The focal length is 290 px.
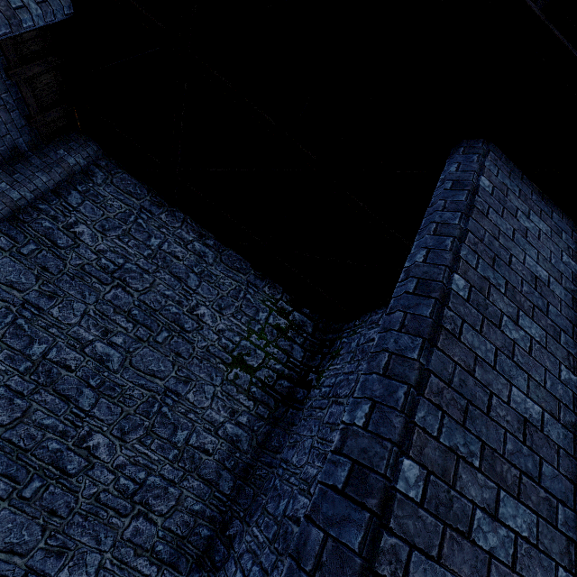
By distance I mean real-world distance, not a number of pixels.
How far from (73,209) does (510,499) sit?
9221mm

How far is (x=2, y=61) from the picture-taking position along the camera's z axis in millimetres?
5277

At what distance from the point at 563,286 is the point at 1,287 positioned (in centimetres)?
950

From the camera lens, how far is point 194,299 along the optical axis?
7629 mm

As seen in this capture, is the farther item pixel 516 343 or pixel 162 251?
pixel 162 251

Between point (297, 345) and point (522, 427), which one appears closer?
point (522, 427)

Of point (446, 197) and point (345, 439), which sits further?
point (446, 197)

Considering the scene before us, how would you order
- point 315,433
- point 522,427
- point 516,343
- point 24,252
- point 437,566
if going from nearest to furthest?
point 437,566 → point 522,427 → point 516,343 → point 315,433 → point 24,252

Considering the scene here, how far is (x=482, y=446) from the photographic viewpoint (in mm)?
1908

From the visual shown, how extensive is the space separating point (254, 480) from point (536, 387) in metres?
6.08

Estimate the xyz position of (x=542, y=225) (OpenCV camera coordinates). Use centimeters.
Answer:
(292, -72, 331)

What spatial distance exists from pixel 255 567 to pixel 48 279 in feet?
23.0

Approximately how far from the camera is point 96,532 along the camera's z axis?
5484 millimetres

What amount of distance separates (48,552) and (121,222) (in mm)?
6865

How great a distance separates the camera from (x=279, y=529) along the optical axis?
4.82 m

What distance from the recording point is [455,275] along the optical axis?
2381 millimetres

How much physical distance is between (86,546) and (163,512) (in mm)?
1337

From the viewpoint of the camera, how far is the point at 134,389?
646 cm

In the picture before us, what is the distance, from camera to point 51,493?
17.8 ft

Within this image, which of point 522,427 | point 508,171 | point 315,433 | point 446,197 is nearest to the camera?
point 522,427

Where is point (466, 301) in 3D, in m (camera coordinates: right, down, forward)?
(1.44, 0.11, 2.33)

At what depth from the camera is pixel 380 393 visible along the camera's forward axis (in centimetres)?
190

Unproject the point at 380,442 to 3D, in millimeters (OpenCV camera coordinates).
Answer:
(545, 915, 1718)
